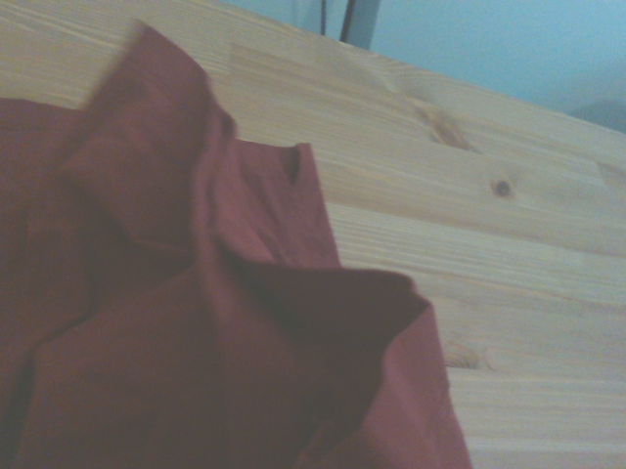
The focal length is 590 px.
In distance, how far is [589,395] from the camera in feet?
1.261

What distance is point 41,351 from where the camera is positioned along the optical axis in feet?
0.813

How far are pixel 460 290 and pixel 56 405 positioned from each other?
251mm

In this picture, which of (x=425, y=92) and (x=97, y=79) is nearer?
(x=97, y=79)

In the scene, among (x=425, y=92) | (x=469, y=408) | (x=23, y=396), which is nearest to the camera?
(x=23, y=396)

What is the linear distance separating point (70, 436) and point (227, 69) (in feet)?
0.865

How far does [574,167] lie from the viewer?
0.534 m

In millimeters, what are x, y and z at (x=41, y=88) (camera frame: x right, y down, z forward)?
(-151, -86, 336)

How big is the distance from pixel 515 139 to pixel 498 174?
0.198 ft

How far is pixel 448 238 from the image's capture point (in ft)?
1.345

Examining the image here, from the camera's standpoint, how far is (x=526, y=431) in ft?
1.136

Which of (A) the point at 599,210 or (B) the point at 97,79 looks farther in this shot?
(A) the point at 599,210

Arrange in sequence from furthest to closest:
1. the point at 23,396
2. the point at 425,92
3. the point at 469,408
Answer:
the point at 425,92 → the point at 469,408 → the point at 23,396

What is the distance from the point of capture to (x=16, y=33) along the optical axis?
0.350 metres

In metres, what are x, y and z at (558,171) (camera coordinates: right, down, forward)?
(0.215, -0.061, 0.518)

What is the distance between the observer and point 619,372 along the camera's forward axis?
1.340 feet

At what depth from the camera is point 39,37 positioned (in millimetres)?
356

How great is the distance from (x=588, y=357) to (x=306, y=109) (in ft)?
0.845

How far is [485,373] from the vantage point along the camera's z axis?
0.357 metres

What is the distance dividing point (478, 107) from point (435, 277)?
207 millimetres

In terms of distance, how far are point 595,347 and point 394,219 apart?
0.166 meters

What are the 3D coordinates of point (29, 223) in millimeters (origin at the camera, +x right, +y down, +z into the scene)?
(-129, -8, 275)

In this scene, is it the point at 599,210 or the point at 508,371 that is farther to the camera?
the point at 599,210
